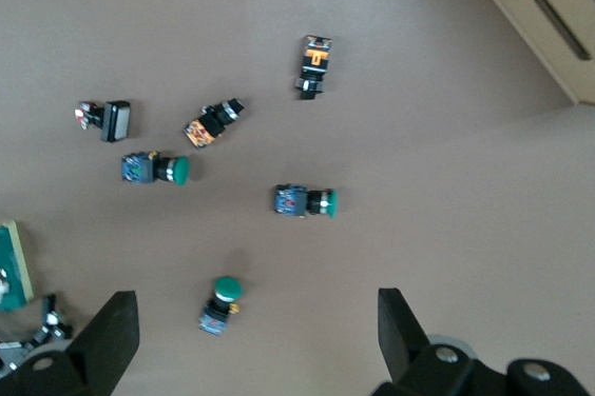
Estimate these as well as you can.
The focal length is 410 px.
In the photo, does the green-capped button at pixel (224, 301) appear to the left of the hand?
yep
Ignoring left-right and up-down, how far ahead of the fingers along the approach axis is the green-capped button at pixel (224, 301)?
0.374 m
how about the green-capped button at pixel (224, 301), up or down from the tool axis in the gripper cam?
down
